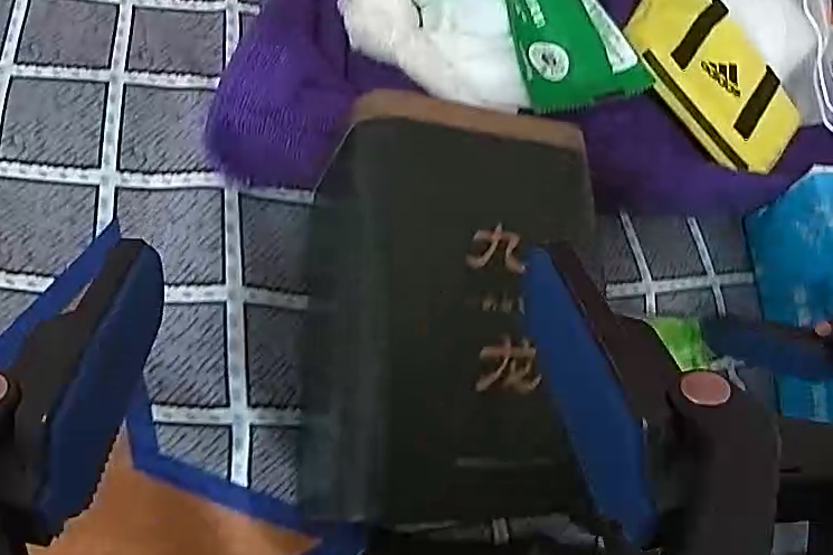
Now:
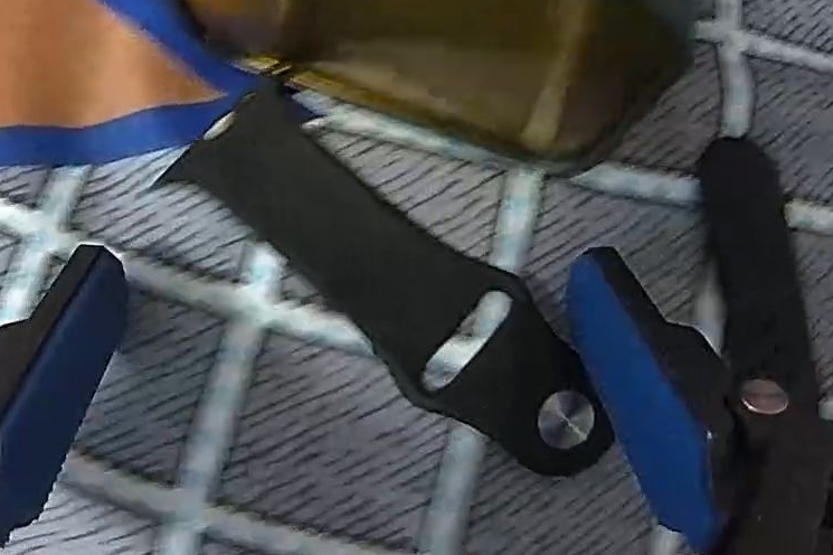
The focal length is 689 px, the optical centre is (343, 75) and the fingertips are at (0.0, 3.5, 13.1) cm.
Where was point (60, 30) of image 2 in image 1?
[186, 522]
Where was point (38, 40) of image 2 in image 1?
[172, 534]
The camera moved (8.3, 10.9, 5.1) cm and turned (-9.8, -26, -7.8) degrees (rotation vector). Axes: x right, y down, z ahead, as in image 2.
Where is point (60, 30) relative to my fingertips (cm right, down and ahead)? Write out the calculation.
Match in image 1: (186, 522)
Lens distortion: too large to triangulate
Depth ≈ 13.8 cm
Right of the camera ≈ -6.0 cm
Down from the camera ≈ -1.0 cm
Offset = (right, down, depth) − fingertips = (-6.0, -1.0, 13.8) − (0.0, 3.5, 13.1) = (-6.0, -4.5, 0.7) cm
Between the fingers? no
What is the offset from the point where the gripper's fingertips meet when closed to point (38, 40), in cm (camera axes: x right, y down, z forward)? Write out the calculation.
Match in image 1: (172, 534)
Lens distortion: too large to triangulate
Depth ≈ 13.7 cm
Right of the camera ≈ -6.5 cm
Down from the camera ≈ -0.7 cm
Offset = (right, down, depth) − fingertips = (-6.5, -0.7, 13.7) − (0.0, 3.5, 13.1) = (-6.5, -4.2, 0.6) cm
Between the fingers? no
